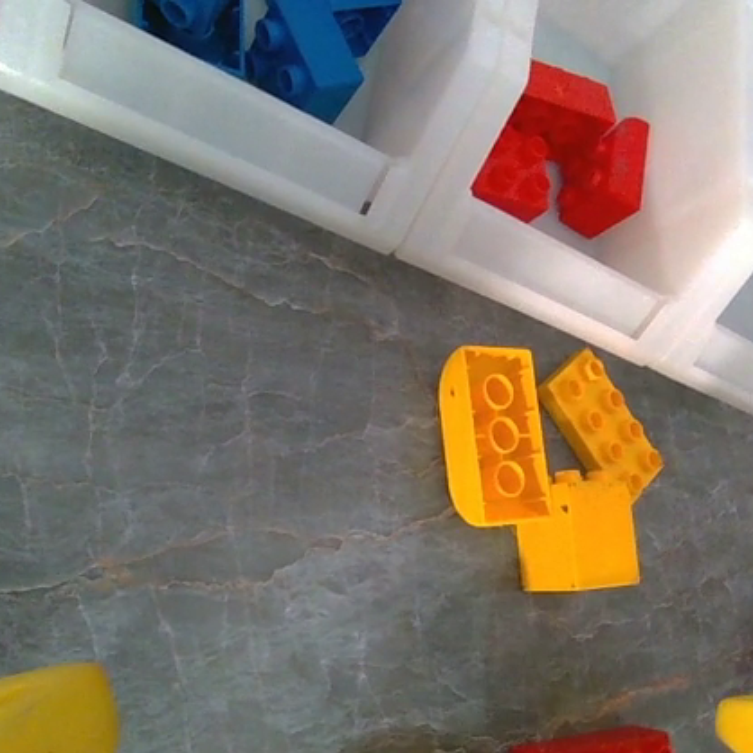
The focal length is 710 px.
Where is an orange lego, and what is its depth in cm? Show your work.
Location: (582, 397)
Opposite edges: (562, 368), (643, 489)
Apparent span = sqrt((643 - 562)^2 + (489 - 368)^2) = 146 px
True span ≈ 6.2 cm
Depth = focal length * true span / apparent span = 710 * 6.2 / 146 = 30.2 cm
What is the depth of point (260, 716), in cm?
21.3
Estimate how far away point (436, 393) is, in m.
0.269
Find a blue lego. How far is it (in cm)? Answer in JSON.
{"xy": [301, 62], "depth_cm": 22.5}
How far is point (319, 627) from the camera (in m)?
0.227
